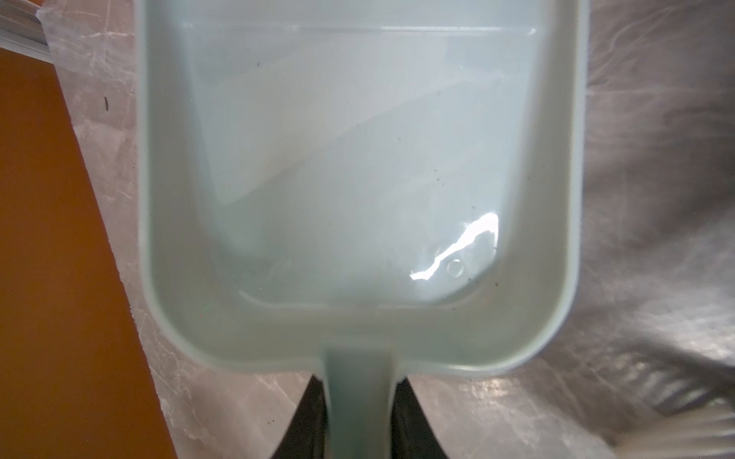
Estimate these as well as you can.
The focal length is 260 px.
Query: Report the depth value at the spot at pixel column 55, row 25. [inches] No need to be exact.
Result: ~11 inches
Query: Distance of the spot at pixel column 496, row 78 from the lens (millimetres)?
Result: ~83 millimetres
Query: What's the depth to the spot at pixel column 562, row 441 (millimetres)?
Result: ~111 millimetres
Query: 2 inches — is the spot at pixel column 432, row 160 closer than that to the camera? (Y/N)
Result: N
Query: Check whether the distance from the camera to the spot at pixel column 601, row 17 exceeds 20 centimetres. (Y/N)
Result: N
